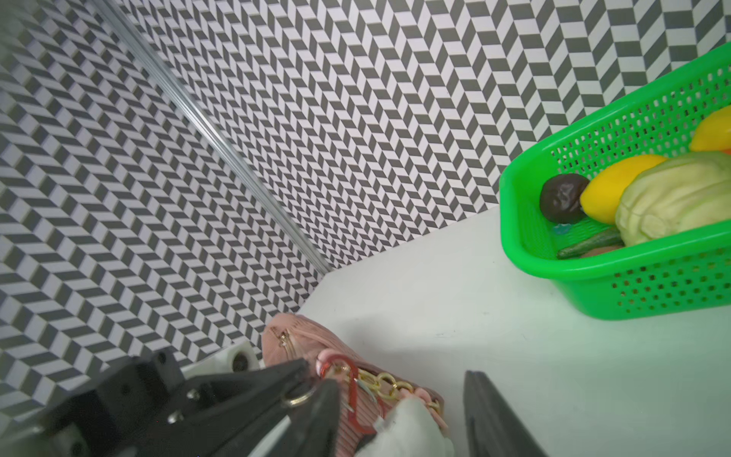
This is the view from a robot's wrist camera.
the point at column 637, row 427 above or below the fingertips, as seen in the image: Below.
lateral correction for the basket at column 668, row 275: 7.8 inches right.
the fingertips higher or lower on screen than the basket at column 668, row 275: Lower.
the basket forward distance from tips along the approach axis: 3.4 inches.
